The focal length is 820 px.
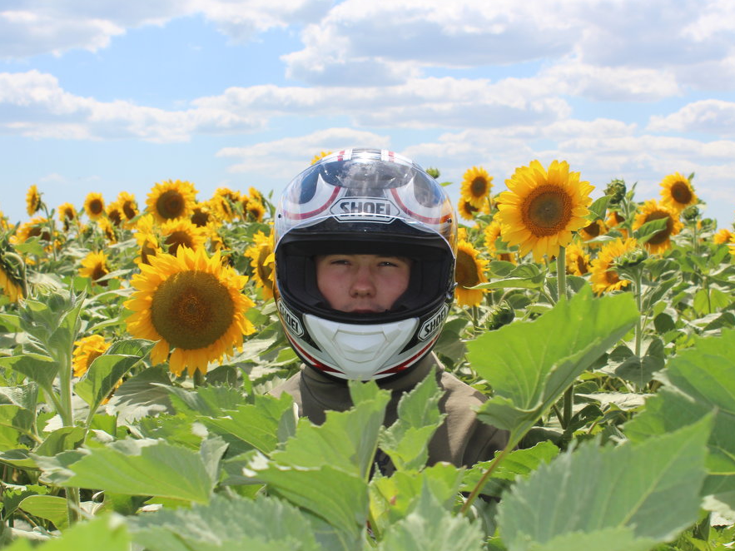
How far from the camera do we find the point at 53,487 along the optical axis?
7.27 ft

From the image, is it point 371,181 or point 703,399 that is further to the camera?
point 371,181

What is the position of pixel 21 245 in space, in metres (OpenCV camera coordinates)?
(-2.43, -0.21, 5.78)

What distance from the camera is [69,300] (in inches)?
91.6

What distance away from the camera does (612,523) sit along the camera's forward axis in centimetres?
65

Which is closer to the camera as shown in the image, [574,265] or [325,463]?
[325,463]

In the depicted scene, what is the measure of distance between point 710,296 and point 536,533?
5.45m

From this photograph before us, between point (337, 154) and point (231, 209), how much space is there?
31.1 feet

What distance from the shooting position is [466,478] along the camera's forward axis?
1.03 meters

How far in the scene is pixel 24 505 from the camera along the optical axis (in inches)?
65.2

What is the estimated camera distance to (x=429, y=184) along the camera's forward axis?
3.42 m

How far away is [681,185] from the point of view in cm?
1006

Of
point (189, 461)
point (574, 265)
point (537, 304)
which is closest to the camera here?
point (189, 461)

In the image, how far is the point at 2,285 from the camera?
6153 millimetres

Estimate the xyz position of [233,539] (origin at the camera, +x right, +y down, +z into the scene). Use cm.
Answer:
(-10, 20, 63)

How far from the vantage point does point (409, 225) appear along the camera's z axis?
10.5 ft

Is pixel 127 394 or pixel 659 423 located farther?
pixel 127 394

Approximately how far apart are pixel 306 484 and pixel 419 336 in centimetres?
253

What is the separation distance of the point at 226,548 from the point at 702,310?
18.7 ft

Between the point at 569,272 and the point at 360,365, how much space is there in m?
4.31

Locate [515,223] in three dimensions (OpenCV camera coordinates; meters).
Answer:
(0.85, -0.30, 4.69)

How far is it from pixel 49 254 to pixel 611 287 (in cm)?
676

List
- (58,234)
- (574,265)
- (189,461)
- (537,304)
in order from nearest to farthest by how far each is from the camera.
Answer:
1. (189,461)
2. (537,304)
3. (574,265)
4. (58,234)
